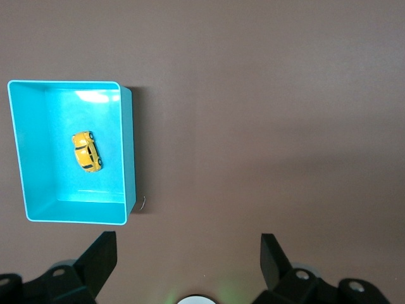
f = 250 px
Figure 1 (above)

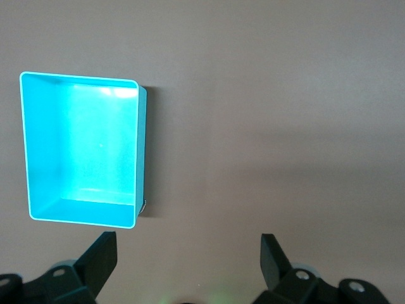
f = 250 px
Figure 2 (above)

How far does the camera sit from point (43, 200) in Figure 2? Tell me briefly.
Depth: 575 millimetres.

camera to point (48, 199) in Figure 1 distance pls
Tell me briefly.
Looks like 609 millimetres.

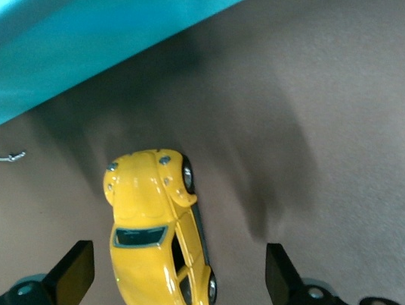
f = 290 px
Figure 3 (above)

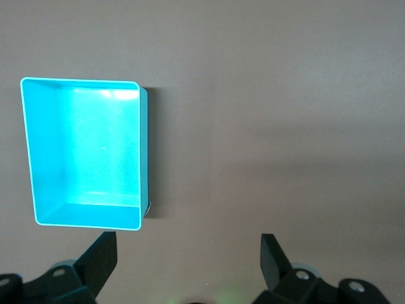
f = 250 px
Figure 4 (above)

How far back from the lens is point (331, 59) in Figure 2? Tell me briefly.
Close to 561 millimetres.

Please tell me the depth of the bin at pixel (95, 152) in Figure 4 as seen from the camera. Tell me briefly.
Estimated at 612 millimetres.

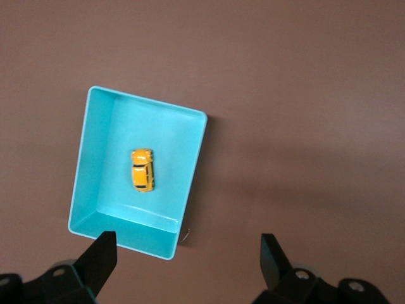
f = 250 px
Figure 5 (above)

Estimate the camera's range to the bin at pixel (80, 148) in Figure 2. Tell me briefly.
Depth: 613 millimetres.

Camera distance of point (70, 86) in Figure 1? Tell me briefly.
About 562 millimetres from the camera.

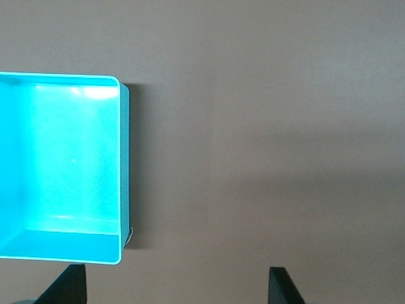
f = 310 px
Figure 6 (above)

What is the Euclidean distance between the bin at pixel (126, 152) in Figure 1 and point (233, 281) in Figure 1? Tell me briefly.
Looks like 476 millimetres.

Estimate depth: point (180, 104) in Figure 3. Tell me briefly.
Depth: 158 millimetres.

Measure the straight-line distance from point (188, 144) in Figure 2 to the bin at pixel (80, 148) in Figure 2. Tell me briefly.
Around 271 millimetres, point to point.

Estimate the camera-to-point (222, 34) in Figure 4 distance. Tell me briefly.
I'd estimate 552 millimetres.

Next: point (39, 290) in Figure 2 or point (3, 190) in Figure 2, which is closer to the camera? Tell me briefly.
Point (39, 290) in Figure 2 is in front.

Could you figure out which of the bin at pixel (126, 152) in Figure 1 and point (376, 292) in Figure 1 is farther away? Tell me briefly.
The bin at pixel (126, 152) in Figure 1 is the more distant one.

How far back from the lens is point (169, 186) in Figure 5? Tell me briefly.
Roughly 599 millimetres from the viewpoint.

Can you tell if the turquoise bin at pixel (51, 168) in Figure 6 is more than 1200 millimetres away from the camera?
no

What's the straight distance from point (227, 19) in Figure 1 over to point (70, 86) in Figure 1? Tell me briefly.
I'd say 391 millimetres.

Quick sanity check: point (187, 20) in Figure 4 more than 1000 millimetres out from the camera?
no

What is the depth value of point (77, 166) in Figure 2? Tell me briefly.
623 millimetres, roughly.

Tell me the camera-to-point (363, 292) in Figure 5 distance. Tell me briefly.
Maybe 92 millimetres.

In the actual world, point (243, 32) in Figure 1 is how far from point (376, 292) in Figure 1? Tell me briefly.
Around 579 millimetres, point to point.

